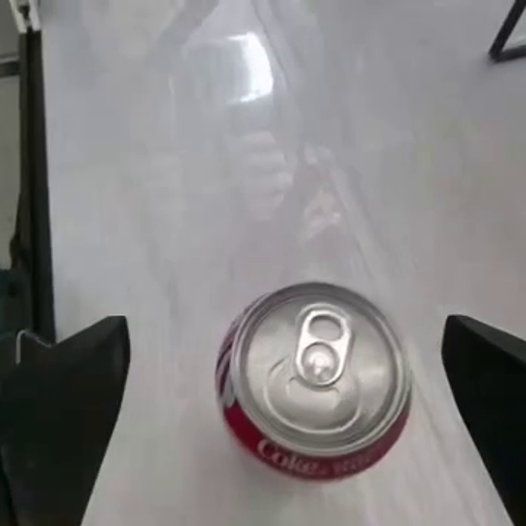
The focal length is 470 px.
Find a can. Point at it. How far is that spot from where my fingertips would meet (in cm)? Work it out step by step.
Where the fingertips would meet: at (289, 340), depth ≈ 10.9 cm
Can: at (313, 377), depth ≈ 14.8 cm
Forward = object depth - fingertip depth = 14.8 - 10.9 = 3.9 cm
Right of the fingertips ≈ 1.1 cm
Down from the fingertips ≈ 1.8 cm
Distance = √(forward² + right² + down²) = √(3.9² + 1.1² + 1.8²) = 4.4 cm
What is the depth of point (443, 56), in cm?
38.9
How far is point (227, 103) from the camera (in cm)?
37.6
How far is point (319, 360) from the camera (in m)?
0.151
